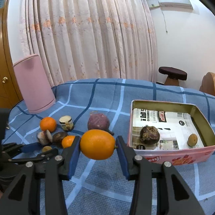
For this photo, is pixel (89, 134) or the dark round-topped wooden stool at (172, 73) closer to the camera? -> pixel (89, 134)
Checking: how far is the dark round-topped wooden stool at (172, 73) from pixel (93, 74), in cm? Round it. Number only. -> 142
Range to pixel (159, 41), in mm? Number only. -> 1778
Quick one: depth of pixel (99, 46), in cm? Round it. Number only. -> 110
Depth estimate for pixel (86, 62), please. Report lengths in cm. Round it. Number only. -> 111
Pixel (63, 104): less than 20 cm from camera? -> no
